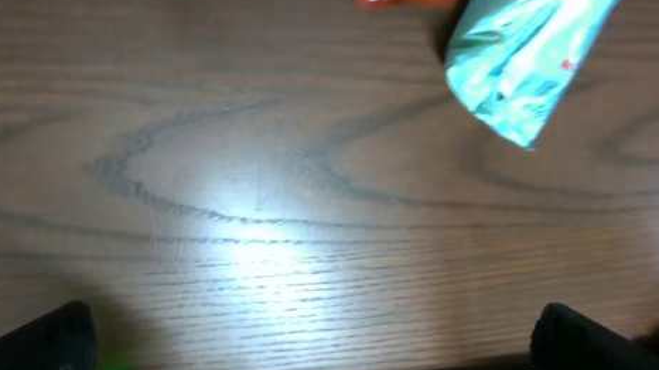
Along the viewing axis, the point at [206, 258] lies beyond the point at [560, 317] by 7.2 inches.
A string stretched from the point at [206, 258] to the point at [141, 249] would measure 1.5 inches.
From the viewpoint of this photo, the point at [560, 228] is 12.4 inches away.
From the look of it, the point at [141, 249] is 10.3 inches from the camera.
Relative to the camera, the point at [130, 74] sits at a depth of 9.0 inches.
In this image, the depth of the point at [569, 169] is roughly 11.8 inches.
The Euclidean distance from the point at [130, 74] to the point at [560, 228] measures 11.2 inches.
